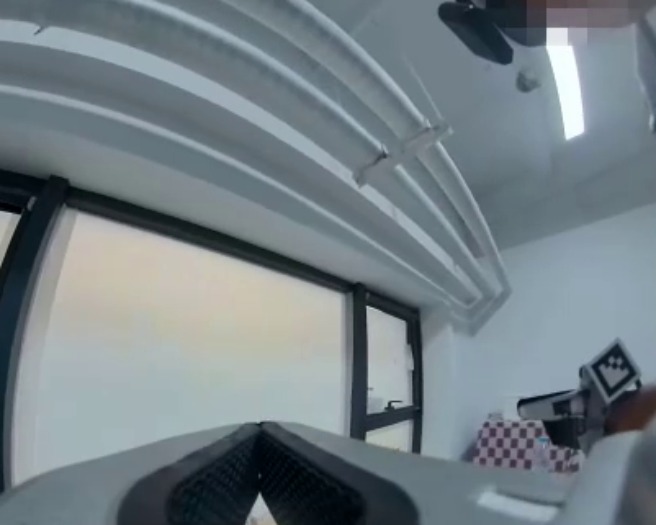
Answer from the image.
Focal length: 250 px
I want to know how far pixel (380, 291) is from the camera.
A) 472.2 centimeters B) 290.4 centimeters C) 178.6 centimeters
C
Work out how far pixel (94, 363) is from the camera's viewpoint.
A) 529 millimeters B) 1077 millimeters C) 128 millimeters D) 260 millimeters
A
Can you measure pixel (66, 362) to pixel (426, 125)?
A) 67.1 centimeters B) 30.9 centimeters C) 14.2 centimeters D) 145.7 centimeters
D
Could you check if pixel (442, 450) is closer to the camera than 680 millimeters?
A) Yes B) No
B
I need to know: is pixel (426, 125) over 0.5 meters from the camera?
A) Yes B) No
A
